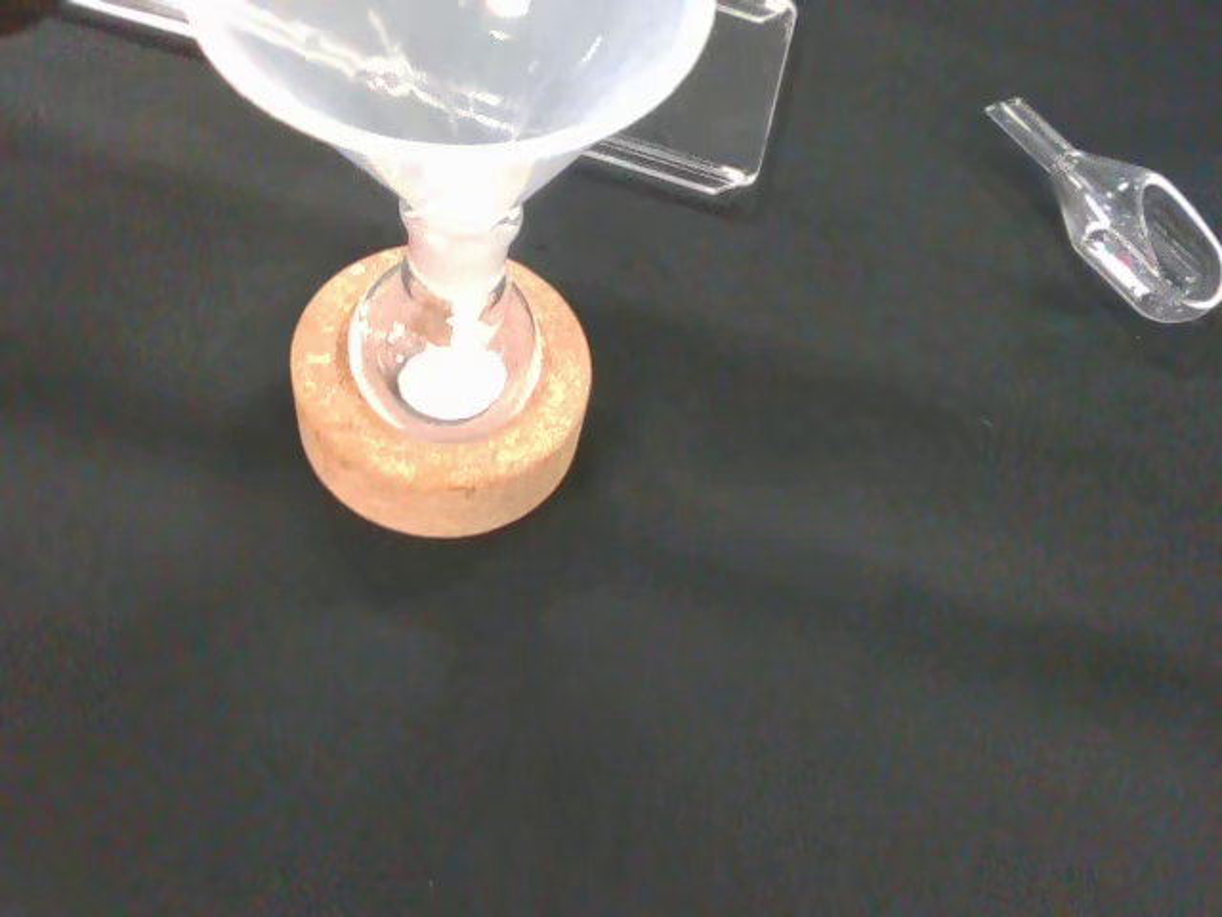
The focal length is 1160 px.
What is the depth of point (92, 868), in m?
0.260
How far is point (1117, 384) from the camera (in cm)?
38.5
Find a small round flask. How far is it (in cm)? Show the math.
Pixel: (451, 360)
Edge pixels: (350, 325), (535, 325)
Span in the image = 535 − 350 = 185 px
Real span ≈ 4.7 cm
Depth = focal length × real span / span in the image = 1160 × 4.7 / 185 = 29.5 cm
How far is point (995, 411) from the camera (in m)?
0.371
